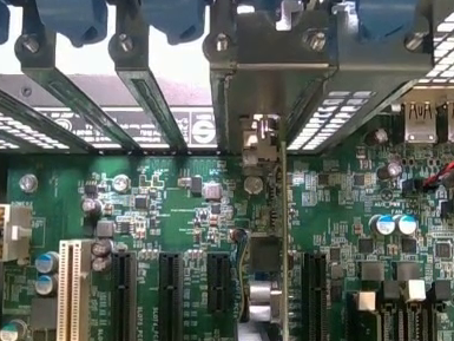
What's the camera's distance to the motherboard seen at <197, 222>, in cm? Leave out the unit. 20.4
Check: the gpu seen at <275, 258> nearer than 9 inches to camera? yes
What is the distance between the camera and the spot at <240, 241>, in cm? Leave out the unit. 20.2
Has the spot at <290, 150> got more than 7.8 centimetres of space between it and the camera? yes
